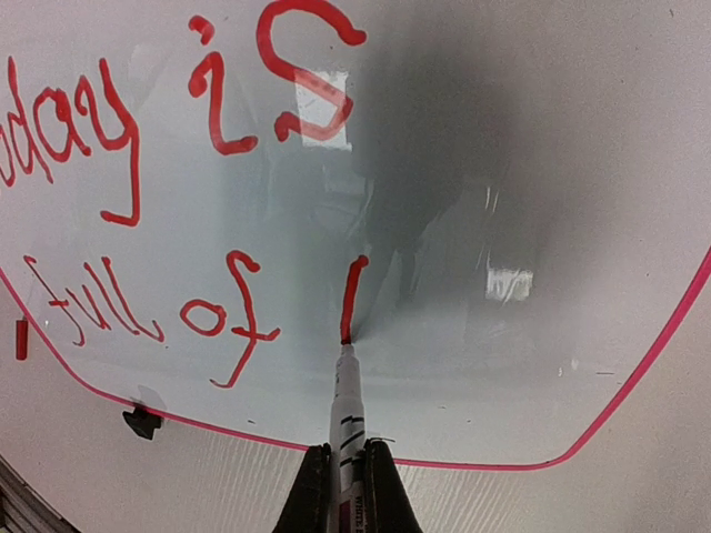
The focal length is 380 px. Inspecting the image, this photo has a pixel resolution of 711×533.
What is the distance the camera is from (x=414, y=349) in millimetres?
139

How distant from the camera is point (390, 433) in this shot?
0.18 m

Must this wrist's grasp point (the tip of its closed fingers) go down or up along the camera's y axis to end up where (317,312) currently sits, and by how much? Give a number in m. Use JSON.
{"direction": "up", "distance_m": 0.036}

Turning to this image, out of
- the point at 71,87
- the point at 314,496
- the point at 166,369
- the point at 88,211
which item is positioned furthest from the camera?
the point at 166,369

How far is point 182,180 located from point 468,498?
0.25 metres

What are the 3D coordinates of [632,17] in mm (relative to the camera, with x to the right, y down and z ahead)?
(64, -57, 57)

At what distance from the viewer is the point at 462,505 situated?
0.700 ft

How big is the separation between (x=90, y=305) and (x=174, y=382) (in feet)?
0.21

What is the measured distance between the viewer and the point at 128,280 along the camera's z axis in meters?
0.15

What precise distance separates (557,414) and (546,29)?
161mm

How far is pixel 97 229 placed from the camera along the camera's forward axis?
131mm

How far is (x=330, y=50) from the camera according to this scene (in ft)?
0.26

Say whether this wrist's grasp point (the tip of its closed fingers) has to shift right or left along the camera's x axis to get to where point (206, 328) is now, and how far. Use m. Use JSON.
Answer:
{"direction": "left", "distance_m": 0.061}

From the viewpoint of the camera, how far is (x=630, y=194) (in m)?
0.08

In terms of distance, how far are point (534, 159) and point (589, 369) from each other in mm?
97

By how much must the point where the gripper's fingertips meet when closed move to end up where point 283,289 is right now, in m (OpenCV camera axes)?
(-0.022, -0.045, 0.038)

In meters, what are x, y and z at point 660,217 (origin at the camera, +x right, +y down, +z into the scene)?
(0.092, -0.015, 0.086)

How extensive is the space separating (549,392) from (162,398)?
22.0 centimetres

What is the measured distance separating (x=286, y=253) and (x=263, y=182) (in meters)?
0.03

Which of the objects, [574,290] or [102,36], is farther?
[574,290]

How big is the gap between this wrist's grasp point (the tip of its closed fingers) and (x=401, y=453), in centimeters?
12.0

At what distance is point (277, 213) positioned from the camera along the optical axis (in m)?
0.11

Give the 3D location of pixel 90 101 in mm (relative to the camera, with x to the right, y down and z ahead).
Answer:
(-82, -53, 95)

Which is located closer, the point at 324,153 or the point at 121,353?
the point at 324,153

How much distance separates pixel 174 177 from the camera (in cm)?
10.9

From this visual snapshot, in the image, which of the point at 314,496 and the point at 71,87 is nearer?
the point at 314,496

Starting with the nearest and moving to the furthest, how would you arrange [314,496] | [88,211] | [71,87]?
[314,496]
[71,87]
[88,211]
